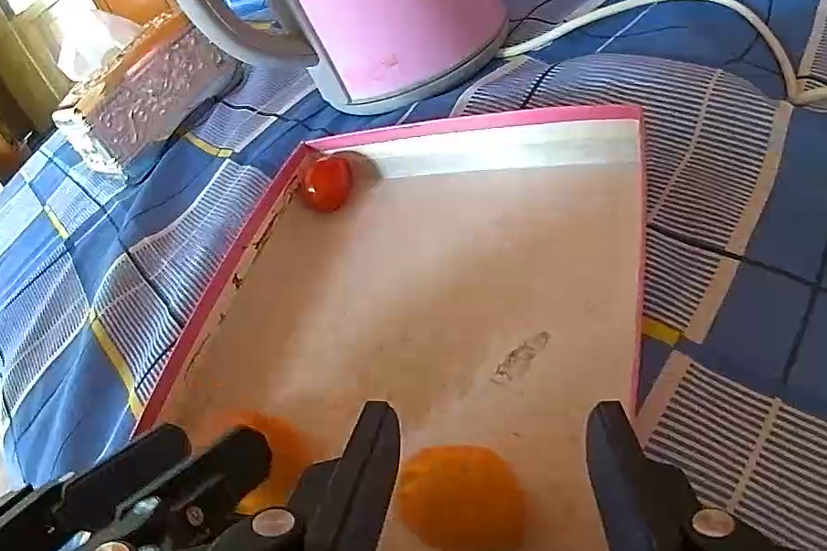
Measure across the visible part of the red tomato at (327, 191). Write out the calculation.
Actual span: about 3.1 cm
Edge pixels: (327, 154), (327, 212)
Apparent span = 212 - 154 = 58 px
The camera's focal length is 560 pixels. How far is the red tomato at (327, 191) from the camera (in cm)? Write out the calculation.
Distance = focal length * actual span / apparent span = 560 * 3.1 / 58 = 29.9 cm
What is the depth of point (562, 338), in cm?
20.3
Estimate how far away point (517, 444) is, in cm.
18.1
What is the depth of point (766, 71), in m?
0.280
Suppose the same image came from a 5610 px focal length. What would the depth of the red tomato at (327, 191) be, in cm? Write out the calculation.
Distance = focal length * actual span / apparent span = 5610 * 3.1 / 58 = 299.8 cm
